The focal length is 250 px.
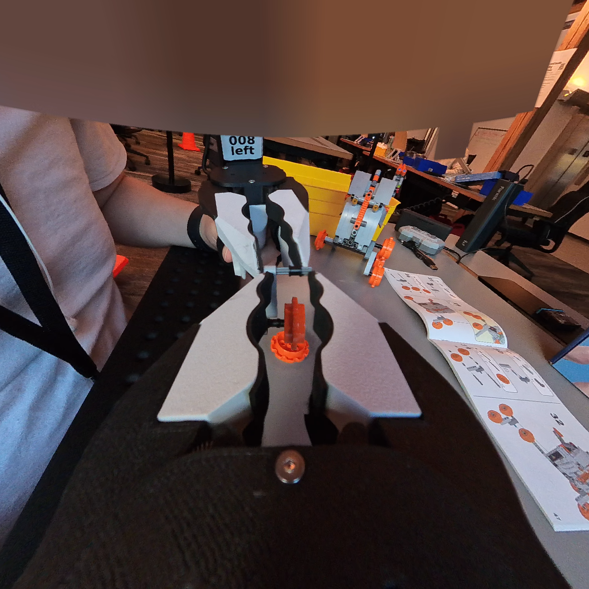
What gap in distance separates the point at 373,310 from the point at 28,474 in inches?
14.04

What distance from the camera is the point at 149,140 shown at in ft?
13.601

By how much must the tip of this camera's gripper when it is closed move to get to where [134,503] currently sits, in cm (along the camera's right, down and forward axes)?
(-2.8, 5.1, -10.8)

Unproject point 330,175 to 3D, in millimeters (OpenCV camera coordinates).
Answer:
(93, -311, 643)

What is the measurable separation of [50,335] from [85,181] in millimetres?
161

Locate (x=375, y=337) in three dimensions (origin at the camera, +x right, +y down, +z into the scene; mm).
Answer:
(29, 15, 88)

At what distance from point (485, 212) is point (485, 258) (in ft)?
0.409

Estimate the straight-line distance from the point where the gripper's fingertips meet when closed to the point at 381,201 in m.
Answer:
0.283

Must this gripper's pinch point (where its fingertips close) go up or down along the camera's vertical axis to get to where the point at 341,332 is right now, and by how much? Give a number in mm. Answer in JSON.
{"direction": "down", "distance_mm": 27}

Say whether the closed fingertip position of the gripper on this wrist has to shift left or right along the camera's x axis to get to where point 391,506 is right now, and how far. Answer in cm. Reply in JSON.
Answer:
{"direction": "right", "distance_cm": 1.9}

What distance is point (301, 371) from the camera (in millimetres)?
243

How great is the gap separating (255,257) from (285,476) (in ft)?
0.410

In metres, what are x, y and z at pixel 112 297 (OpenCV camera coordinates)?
(-0.197, 0.003, 0.267)

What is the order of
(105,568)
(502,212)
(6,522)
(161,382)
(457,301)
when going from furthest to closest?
(502,212)
(457,301)
(6,522)
(161,382)
(105,568)

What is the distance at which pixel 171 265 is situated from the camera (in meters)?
0.307

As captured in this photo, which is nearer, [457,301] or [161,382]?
[161,382]

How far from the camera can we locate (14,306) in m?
0.163

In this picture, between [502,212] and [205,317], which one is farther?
[502,212]

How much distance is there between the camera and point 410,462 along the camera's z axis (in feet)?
0.166

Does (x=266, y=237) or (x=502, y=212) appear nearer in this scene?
(x=266, y=237)

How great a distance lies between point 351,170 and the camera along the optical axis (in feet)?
15.077

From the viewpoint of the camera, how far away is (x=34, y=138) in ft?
0.596

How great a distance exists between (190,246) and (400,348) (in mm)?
333

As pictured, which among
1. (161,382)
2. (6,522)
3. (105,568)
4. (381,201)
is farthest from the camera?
(381,201)

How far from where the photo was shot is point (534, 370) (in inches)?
12.26

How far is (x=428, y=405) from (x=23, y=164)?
10.95 inches

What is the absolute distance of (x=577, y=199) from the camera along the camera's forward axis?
89.94 inches
